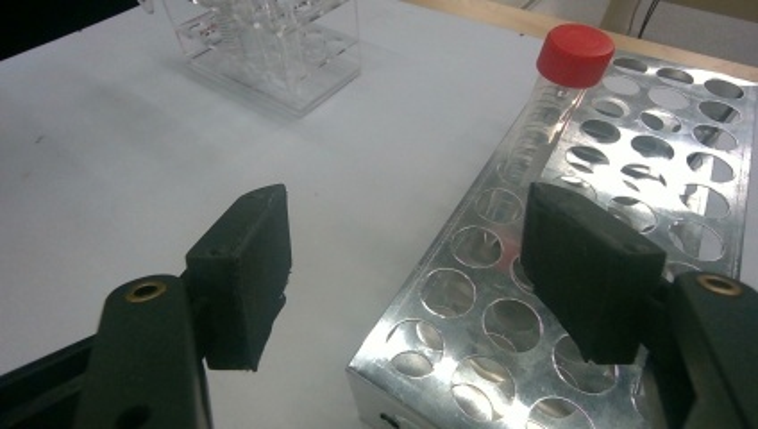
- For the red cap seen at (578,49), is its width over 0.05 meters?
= no
